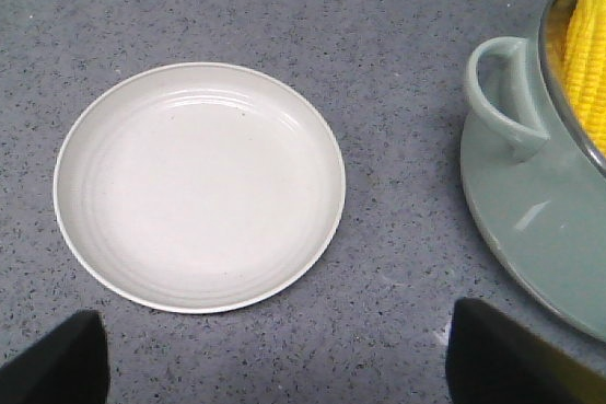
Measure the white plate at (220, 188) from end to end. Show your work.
Real span ≈ 19.4 cm
Edges: (54, 188), (345, 188)
Apparent span = 345 − 54 = 291 px
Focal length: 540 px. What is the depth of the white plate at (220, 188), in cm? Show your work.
Depth = focal length × real span / apparent span = 540 × 19.4 / 291 = 36.0 cm
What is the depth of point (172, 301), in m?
0.339
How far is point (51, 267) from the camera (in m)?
0.361
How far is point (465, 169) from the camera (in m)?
0.378
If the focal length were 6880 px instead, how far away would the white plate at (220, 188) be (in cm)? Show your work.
Depth = focal length × real span / apparent span = 6880 × 19.4 / 291 = 458.7 cm
